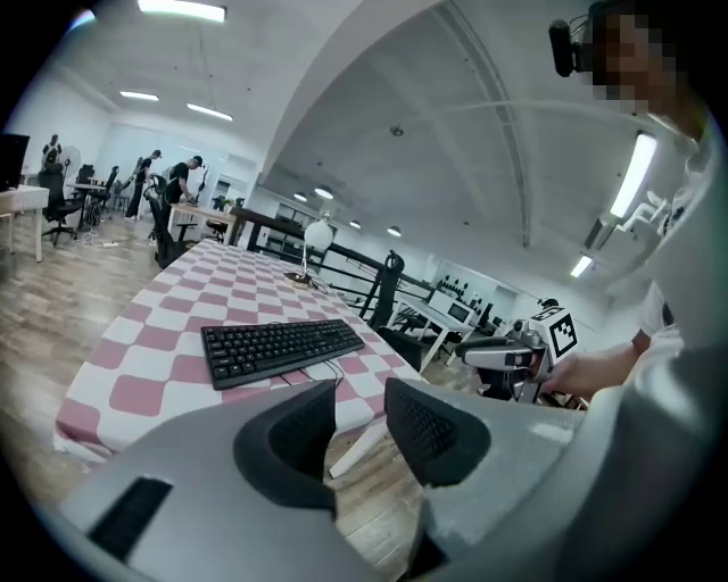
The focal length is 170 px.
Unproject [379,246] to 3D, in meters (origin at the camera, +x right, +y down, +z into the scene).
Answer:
(0.622, -1.701, 6.288)

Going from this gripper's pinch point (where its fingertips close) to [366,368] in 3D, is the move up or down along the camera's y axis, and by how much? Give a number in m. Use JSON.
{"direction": "down", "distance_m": 0.174}

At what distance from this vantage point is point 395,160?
2914 mm

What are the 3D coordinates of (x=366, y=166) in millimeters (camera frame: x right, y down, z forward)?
(94, -2869, 3431)

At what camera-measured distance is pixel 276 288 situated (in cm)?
72.5

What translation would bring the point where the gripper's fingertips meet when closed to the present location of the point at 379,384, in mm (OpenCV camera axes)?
(37, 200, 320)

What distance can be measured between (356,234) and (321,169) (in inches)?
107.08

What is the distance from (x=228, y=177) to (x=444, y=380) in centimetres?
646.0

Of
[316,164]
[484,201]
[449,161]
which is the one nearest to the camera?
[449,161]

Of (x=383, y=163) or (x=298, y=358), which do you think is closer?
(x=298, y=358)

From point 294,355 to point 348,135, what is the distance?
12.540 ft

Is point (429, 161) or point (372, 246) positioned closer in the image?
point (429, 161)

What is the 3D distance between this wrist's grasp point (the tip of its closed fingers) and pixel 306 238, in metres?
0.785

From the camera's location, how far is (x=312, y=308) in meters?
0.698

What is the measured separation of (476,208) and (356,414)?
443.1 centimetres

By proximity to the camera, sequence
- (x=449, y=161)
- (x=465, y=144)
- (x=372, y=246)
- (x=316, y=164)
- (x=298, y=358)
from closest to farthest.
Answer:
(x=298, y=358) < (x=465, y=144) < (x=449, y=161) < (x=316, y=164) < (x=372, y=246)

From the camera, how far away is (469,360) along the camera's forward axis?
23.9 centimetres

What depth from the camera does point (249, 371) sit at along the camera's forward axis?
0.882ft

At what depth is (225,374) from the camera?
23.4 centimetres

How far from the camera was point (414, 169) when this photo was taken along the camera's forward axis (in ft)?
9.755

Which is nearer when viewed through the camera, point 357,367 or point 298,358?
point 298,358

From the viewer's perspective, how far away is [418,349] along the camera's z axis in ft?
4.681

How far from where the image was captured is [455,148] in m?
2.014

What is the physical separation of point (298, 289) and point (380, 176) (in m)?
4.014

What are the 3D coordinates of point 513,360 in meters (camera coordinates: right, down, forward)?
(0.226, 0.105, 0.199)

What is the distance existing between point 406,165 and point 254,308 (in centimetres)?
374.9

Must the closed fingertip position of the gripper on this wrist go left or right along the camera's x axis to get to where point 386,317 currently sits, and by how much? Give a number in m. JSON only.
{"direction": "right", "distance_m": 0.190}
